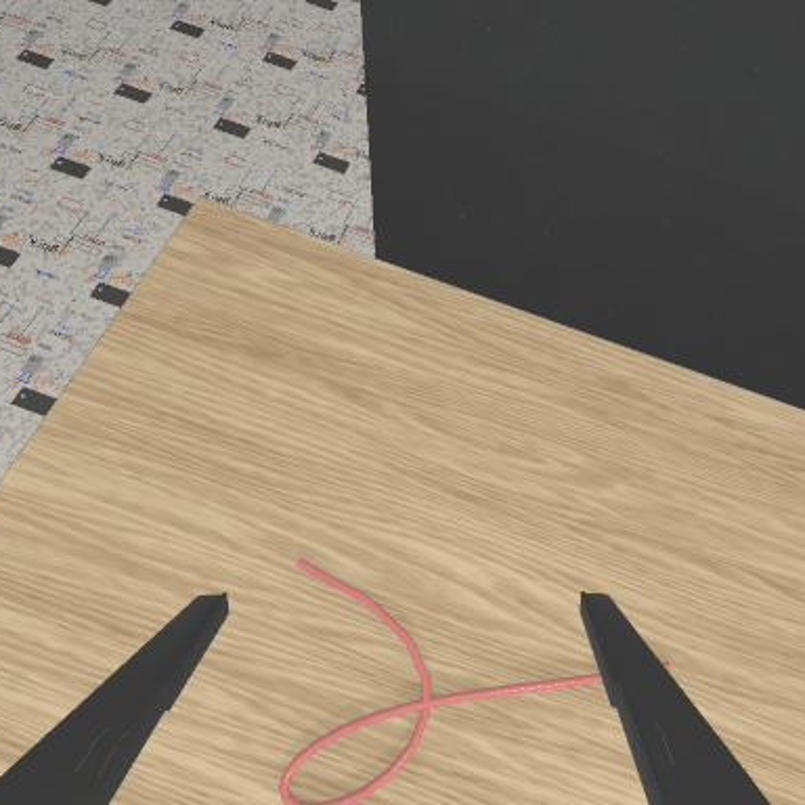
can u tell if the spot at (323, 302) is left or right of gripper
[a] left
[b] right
[a]
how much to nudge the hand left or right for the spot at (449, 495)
Right: 0.006 m.
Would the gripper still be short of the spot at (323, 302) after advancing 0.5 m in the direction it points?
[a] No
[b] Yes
[a]
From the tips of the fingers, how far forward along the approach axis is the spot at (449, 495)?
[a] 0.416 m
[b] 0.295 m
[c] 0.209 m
[c]
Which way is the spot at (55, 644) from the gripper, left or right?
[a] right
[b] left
[b]
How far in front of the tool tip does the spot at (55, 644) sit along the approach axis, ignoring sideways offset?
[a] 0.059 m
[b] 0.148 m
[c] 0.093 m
[b]
